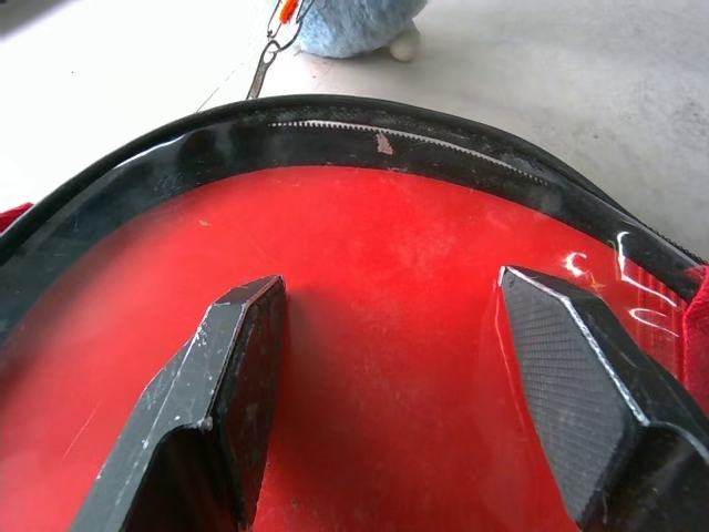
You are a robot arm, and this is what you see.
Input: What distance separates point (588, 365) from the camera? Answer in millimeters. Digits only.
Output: 66
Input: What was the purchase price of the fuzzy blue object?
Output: The photo cannot show that.
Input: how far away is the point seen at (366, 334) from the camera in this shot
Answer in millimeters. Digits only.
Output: 106
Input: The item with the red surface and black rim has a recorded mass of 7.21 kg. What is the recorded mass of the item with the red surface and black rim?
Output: 7.21 kg
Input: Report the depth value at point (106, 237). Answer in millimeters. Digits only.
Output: 122
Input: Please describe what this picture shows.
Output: The picture shows two dark gripper fingers over a glossy red surface with a black curved rim, with a metal clasp and part of a fuzzy blue object on a pale surface beyond it.
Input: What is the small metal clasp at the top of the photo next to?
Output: The metal clasp is next to a fuzzy blue object.
